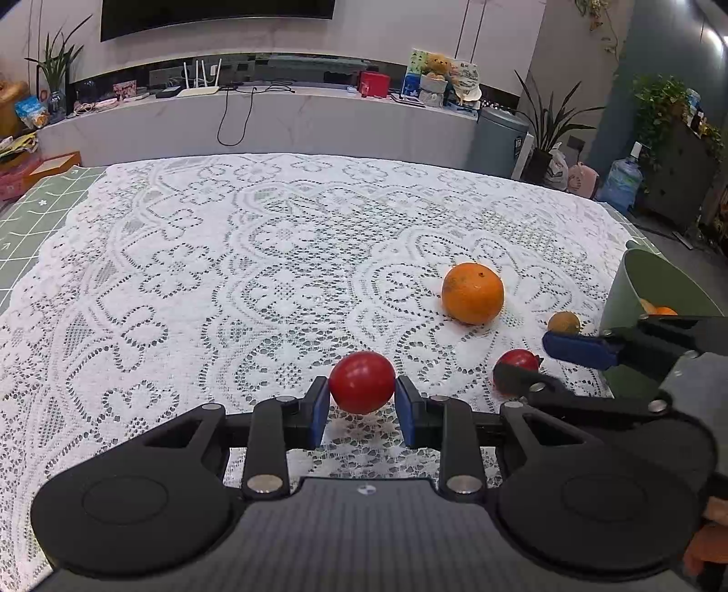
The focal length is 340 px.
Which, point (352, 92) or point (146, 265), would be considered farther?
point (352, 92)

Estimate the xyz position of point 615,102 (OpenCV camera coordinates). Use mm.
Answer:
(1824, -1473, 1639)

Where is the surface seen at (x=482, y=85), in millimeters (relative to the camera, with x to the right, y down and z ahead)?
(687, -1283, 1607)

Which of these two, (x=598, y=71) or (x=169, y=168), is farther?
(x=598, y=71)

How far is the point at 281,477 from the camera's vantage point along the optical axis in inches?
2.54

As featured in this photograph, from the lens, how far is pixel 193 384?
17.7cm

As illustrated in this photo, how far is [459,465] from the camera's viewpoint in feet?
0.222

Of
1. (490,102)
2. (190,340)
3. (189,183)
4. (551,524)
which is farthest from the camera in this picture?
(490,102)

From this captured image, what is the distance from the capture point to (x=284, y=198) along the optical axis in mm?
348

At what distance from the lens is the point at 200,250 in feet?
0.868

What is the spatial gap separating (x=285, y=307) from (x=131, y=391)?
0.121m

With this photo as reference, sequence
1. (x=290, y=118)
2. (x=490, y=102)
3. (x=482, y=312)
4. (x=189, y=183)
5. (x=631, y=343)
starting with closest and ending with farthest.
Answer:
(x=631, y=343) → (x=482, y=312) → (x=189, y=183) → (x=290, y=118) → (x=490, y=102)

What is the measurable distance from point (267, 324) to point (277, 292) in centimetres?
3.2

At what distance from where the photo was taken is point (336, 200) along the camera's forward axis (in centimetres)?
36.1

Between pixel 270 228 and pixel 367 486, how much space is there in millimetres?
277

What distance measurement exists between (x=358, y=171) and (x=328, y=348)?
29.6 centimetres

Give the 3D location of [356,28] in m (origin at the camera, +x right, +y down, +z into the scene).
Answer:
(-0.045, -1.395, 1.297)

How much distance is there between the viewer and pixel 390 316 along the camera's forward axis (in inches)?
9.58

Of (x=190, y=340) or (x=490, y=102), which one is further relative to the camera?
(x=490, y=102)

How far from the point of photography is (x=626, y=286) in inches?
7.43

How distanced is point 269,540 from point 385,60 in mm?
1937

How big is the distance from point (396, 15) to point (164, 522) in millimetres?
1960

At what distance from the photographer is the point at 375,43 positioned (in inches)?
54.21
